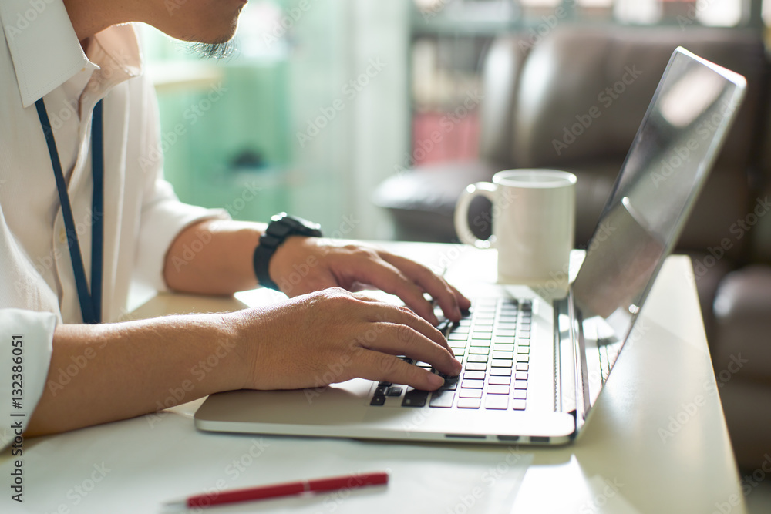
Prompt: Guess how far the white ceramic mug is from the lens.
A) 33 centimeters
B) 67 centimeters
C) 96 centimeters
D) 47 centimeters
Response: C) 96 centimeters

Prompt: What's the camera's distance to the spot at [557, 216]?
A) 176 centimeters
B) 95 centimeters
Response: B) 95 centimeters

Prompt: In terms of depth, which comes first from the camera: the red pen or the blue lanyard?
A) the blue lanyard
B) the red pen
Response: B) the red pen

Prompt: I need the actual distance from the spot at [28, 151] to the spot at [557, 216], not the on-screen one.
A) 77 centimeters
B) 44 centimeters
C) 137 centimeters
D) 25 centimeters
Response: B) 44 centimeters

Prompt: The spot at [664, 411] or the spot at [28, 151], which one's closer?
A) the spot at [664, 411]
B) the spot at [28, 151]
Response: A) the spot at [664, 411]

